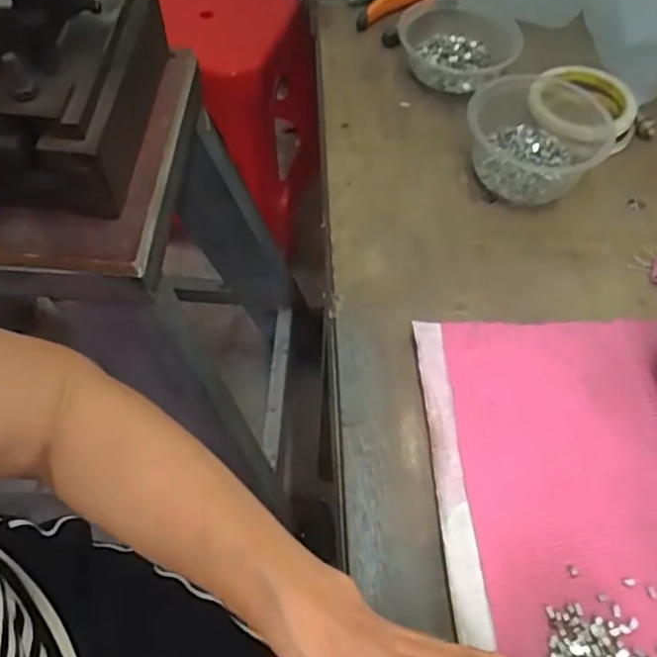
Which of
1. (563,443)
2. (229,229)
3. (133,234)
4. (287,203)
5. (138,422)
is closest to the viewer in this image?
(138,422)

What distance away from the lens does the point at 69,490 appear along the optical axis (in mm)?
323

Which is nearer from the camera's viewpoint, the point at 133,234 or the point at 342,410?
the point at 342,410

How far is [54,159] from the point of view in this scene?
49.7cm

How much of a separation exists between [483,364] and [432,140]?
23.0 cm

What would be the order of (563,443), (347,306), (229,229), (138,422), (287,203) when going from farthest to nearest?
(287,203) > (229,229) > (347,306) > (563,443) > (138,422)

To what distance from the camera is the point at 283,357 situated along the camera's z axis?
105.2cm

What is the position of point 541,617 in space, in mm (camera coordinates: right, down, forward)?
(120, 163, 349)

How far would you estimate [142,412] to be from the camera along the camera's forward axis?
13.49 inches

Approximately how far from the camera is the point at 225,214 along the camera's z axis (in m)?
0.945

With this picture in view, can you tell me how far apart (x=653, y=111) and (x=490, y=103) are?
177 mm

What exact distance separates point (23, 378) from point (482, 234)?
14.06 inches

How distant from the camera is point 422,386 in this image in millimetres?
424

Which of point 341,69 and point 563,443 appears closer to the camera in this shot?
point 563,443

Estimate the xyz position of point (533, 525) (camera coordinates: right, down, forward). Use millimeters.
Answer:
(126, 121, 379)

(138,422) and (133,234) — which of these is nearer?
(138,422)

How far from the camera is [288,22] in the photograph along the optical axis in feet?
3.541

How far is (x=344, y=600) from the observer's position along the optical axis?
11.39 inches

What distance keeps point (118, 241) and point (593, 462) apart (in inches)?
16.24

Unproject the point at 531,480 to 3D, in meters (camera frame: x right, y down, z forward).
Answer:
(0.130, 0.097, 0.395)

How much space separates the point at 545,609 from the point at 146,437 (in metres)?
0.243

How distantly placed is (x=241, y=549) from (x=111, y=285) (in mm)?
342

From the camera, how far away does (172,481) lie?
1.050ft
